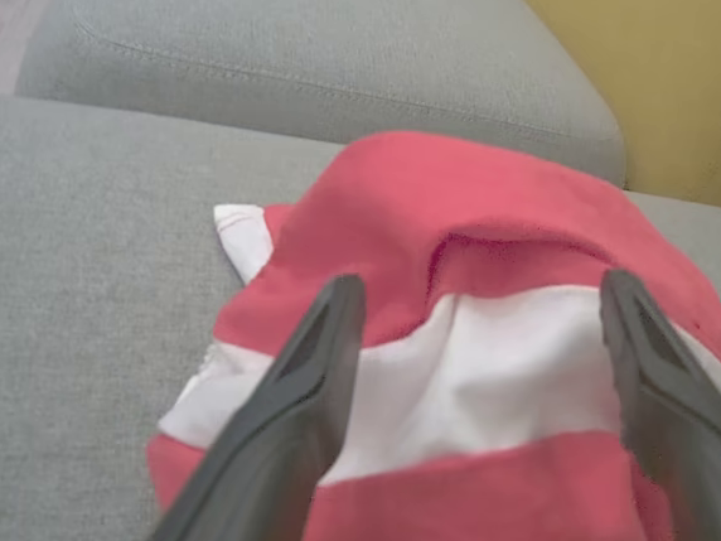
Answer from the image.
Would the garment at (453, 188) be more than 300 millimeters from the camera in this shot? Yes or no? no
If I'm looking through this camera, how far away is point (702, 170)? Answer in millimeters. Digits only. 590
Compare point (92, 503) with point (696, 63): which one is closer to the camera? point (92, 503)
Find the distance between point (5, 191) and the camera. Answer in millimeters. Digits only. 277
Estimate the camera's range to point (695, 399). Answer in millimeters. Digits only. 71
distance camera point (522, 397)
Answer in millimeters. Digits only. 102
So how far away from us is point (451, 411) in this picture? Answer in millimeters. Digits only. 104
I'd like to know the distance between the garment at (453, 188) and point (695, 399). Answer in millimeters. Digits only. 60
